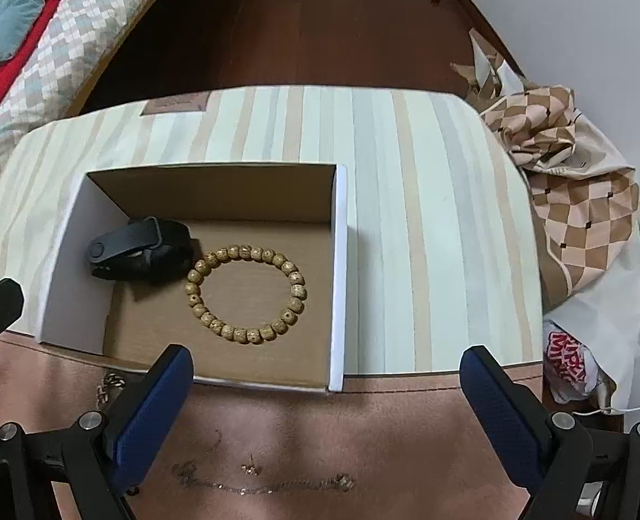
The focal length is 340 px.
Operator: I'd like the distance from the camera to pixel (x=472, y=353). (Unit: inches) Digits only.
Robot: 3.8
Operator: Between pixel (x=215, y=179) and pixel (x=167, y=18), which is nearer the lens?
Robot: pixel (x=215, y=179)
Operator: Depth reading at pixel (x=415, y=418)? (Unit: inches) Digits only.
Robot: 7.7
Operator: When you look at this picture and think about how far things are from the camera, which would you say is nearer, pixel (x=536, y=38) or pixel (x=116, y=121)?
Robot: pixel (x=116, y=121)
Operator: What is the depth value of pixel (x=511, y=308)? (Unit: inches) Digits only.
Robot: 8.6
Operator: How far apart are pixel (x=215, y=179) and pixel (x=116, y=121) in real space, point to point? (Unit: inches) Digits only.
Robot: 8.0
